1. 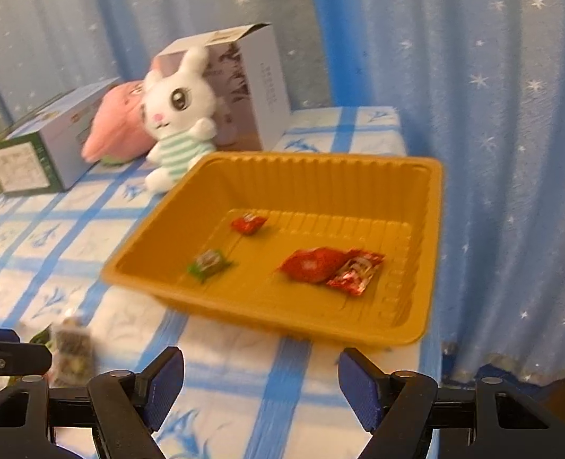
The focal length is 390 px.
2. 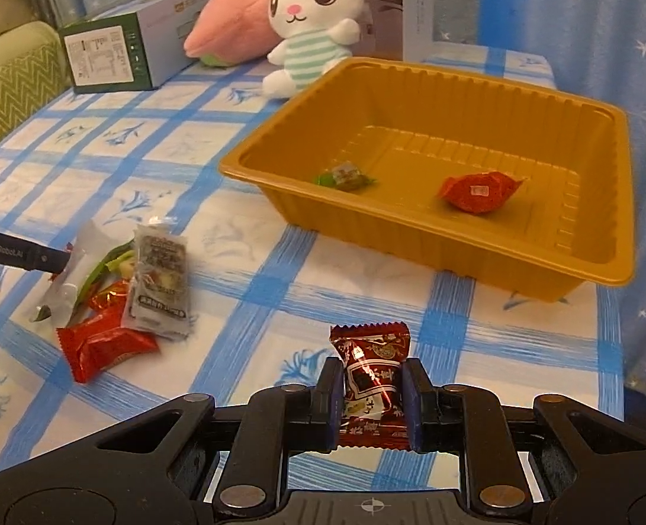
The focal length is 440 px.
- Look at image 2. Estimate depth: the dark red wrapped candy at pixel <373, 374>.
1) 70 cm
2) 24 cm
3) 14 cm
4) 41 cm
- 3
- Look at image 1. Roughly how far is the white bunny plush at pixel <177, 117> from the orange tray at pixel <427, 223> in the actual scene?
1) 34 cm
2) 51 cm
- 1
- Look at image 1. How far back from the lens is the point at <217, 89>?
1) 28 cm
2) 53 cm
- 2
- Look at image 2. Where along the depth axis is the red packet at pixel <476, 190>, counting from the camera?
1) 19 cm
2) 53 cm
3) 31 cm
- 3
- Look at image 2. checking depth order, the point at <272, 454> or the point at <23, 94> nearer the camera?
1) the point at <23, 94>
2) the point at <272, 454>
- 2
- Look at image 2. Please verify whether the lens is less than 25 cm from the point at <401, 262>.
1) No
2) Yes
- 1
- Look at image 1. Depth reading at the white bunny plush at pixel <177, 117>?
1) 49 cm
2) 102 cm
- 1
